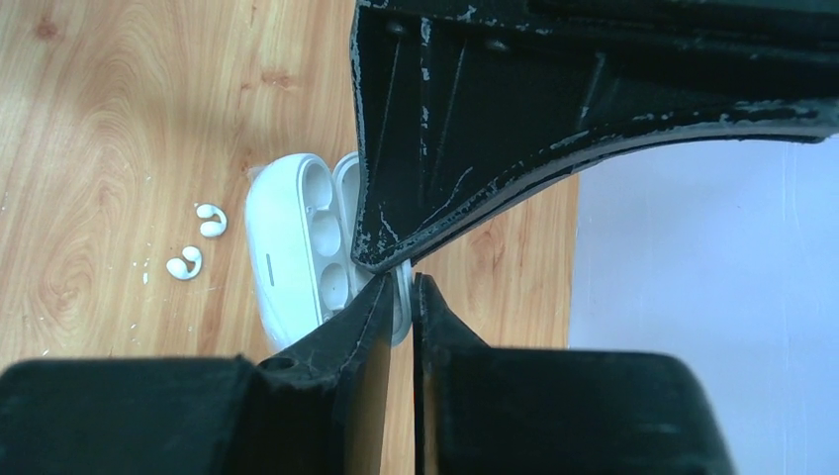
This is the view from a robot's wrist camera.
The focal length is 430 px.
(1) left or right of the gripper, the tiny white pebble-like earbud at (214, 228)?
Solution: left
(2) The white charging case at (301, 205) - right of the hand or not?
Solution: no
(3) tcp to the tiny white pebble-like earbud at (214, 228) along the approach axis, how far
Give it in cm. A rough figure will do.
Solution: 15 cm
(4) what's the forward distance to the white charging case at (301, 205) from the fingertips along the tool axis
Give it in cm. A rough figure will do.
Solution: 1 cm
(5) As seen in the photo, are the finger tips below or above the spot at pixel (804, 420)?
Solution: above
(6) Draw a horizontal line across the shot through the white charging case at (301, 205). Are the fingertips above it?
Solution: no
